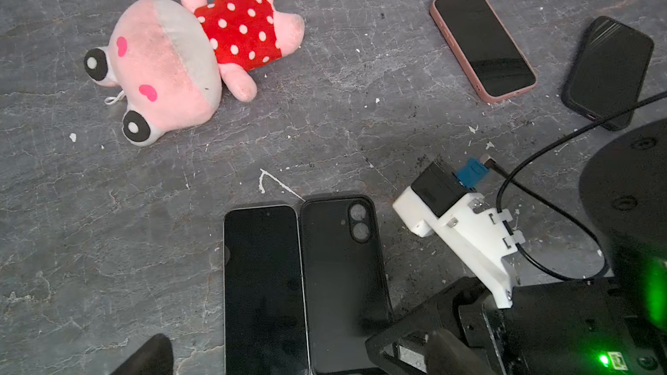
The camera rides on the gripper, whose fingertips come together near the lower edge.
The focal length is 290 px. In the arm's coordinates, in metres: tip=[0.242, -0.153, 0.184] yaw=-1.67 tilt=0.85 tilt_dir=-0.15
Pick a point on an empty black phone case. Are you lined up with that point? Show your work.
Empty black phone case: at (343, 288)
Going straight down, the gripper lands at: (288, 327)
Offset right in the image: about 0.050 m
Offset up in the image: about 0.031 m
Image right, in the arm's axes = (cos(yaw), sin(yaw)) = (cos(-1.67), sin(-1.67)) = (-0.099, -0.995)
Image up, in the arm's axes = (-sin(yaw), cos(yaw)) = (0.995, -0.099)
Move = offset right * image right + offset up * image up = 0.050 * (-0.099, -0.995) + 0.031 * (0.995, -0.099) = (0.026, -0.053) m
New position = tip + move = (0.242, -0.153) + (0.026, -0.053) = (0.268, -0.206) m
Distance to move = sqrt(0.026^2 + (-0.053)^2) = 0.059 m
Lined up (within 0.02 m)? 0.059 >= 0.02, so no
